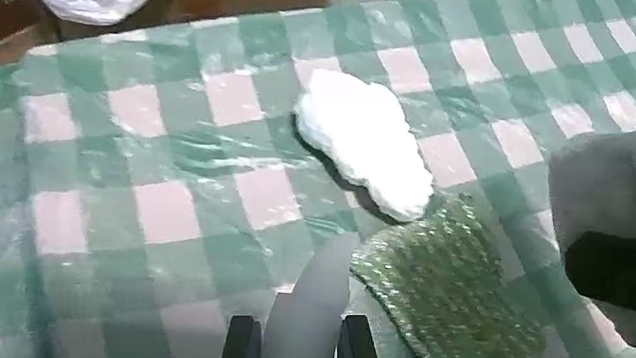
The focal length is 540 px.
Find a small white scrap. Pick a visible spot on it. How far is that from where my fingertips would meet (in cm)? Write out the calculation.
Where the fingertips would meet: at (292, 332), depth ≈ 13.1 cm
Small white scrap: at (352, 120), depth ≈ 28.8 cm
Forward = object depth - fingertip depth = 28.8 - 13.1 = 15.7 cm
Right of the fingertips ≈ 3.2 cm
Down from the fingertips ≈ -7.3 cm
Distance = √(forward² + right² + down²) = √(15.7² + 3.2² + (-7.3)²) = 17.6 cm
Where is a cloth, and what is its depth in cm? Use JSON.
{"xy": [436, 272], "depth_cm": 28.0}
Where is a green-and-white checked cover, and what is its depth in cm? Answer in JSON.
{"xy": [146, 196], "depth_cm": 27.9}
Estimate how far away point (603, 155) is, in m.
0.136
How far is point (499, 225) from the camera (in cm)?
31.5
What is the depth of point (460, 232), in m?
0.290
